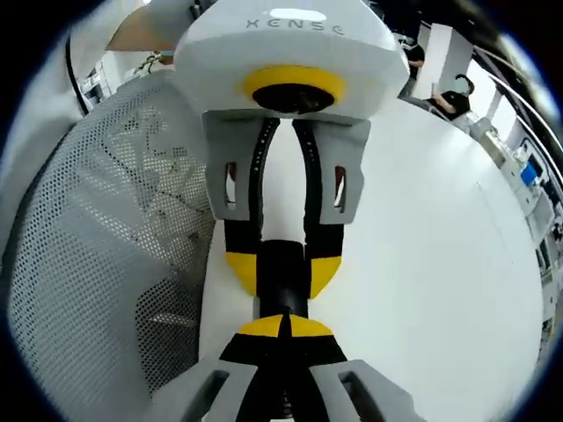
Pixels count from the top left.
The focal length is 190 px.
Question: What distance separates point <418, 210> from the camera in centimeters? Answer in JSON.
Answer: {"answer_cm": 20.4}

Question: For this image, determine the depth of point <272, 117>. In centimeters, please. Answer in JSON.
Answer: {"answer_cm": 8.2}

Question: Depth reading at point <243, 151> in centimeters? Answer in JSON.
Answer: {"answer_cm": 9.2}

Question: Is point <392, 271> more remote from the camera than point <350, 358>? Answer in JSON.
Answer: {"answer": true}

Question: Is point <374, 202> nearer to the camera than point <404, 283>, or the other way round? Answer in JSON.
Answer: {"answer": "point <404, 283>"}

